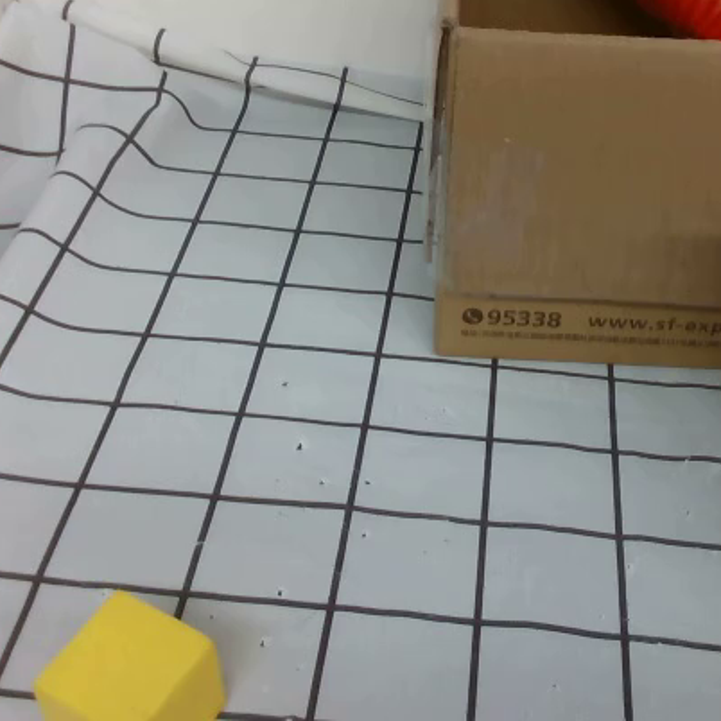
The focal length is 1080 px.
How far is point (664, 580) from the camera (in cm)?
38.2
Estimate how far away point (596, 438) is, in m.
0.433
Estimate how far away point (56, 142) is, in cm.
57.7
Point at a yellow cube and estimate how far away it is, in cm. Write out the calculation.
Pixel: (135, 666)
Opposite edges: (56, 656), (217, 656)
Size in the image = 217 − 56 = 161 px
Physical size ≈ 4.5 cm
Depth = focal length × physical size ÷ size in the image = 1080 × 4.5 ÷ 161 = 30.2 cm
